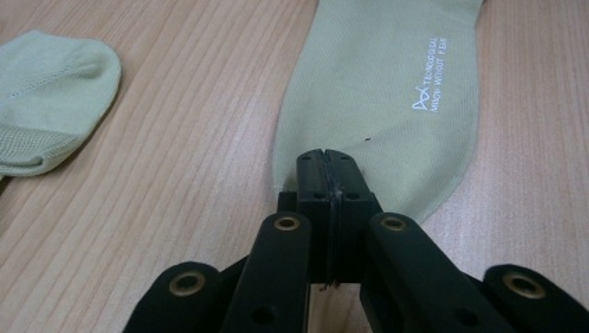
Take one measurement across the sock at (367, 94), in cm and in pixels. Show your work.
Real size ≈ 8.0 cm
Edges: (291, 79), (476, 116)
Apparent size = √((476 - 291)² + (116 - 79)²) = 189 px
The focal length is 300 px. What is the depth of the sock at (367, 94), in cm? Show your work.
Distance from the camera = focal length · real size / apparent size = 300 · 8.0 / 189 = 12.7 cm
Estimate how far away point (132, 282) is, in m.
0.105
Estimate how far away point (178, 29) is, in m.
0.165
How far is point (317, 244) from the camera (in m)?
0.078
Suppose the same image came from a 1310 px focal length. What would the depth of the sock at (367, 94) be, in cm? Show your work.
Distance from the camera = focal length · real size / apparent size = 1310 · 8.0 / 189 = 55.4 cm
